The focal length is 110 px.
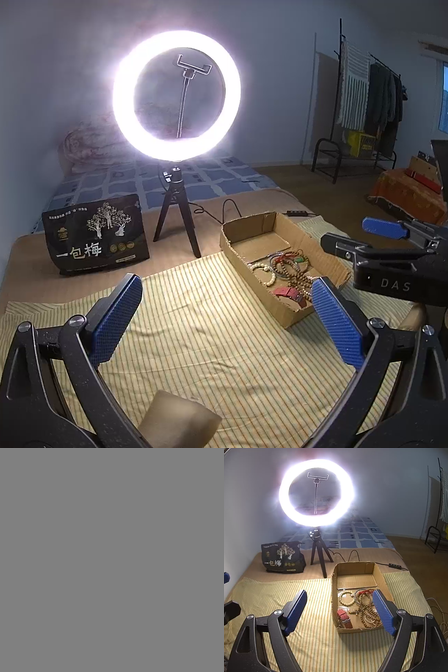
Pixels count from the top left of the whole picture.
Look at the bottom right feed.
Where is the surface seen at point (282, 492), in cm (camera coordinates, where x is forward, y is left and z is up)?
(27.8, 18.8, 23.6)

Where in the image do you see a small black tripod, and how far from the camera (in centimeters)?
(319,555), 44.1 centimeters

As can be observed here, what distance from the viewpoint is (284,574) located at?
1.587ft

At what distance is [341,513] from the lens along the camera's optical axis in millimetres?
366

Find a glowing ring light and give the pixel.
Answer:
[316,492]

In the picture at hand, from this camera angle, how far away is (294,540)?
33.95 inches

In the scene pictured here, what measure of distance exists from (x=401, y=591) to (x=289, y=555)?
1.660 feet

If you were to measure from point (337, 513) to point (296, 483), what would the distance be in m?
0.191

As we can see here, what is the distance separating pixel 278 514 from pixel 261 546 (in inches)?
23.83

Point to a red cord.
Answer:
[366, 591]

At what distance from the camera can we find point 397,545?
4.545ft

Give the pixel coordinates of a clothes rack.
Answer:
(439,539)

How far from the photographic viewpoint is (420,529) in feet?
4.843

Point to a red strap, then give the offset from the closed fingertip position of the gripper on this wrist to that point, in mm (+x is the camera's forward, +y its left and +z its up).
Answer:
(344, 618), offset (104, -14, -105)

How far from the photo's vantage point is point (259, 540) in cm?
67.2

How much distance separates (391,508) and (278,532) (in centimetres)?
163.1

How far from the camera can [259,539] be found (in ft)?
2.161

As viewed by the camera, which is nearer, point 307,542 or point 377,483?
point 307,542

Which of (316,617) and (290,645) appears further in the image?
(316,617)

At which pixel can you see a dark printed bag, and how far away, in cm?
(282, 558), 46.2 cm

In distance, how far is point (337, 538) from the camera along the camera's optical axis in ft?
2.699

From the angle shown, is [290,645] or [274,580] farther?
[274,580]

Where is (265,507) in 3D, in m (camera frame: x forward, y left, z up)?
(0.665, 0.598, 0.441)
